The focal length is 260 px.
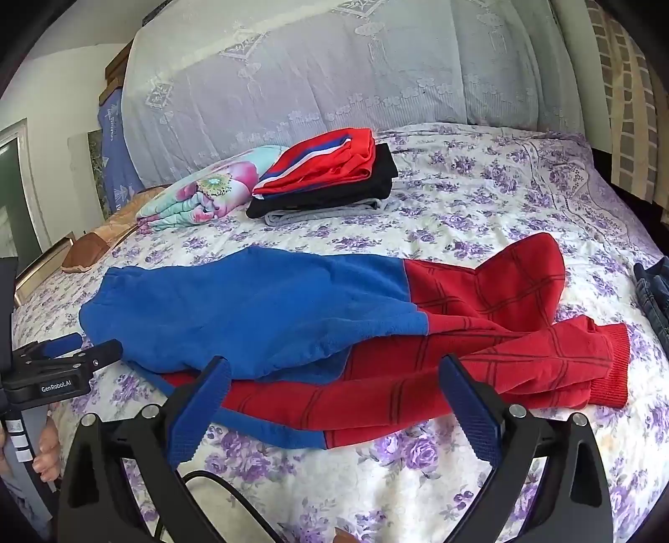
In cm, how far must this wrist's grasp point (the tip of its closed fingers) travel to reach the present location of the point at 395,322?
4.1

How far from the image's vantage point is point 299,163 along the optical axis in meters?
0.46

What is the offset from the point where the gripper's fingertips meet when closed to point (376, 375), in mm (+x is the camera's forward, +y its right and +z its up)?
(34, 26, -24)

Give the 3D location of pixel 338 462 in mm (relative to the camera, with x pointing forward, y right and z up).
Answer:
(122, 2, -102)

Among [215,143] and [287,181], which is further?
[215,143]

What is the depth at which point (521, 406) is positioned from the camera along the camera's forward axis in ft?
0.21

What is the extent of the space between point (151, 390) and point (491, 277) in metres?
0.34

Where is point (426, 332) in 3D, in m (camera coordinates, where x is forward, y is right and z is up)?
(0.144, 0.053, -0.028)

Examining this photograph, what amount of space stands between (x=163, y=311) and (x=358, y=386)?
0.26 metres

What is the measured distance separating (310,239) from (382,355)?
0.26 metres

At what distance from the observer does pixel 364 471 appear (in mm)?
116

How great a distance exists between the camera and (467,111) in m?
0.56

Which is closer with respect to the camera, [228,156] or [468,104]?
[468,104]

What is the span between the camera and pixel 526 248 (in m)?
0.19

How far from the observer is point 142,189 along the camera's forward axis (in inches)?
40.72

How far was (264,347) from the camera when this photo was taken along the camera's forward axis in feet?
0.64

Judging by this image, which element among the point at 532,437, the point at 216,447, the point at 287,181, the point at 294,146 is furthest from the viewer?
the point at 294,146

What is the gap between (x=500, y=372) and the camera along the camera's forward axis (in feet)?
0.35

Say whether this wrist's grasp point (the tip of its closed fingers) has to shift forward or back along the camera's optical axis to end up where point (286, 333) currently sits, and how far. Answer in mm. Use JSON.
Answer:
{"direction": "forward", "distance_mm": 74}

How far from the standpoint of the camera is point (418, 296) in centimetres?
22.8

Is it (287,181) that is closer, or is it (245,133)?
(287,181)

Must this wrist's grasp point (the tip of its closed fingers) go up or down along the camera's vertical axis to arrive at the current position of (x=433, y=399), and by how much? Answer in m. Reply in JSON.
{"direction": "down", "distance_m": 0.020}

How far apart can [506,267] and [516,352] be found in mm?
118

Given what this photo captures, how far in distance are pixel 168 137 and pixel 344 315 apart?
47.65 inches

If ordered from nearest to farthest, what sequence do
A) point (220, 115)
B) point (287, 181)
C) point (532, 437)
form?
1. point (532, 437)
2. point (287, 181)
3. point (220, 115)

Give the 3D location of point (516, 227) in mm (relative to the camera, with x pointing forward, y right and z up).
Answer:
(334, 290, 92)

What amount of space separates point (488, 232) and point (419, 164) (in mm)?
362
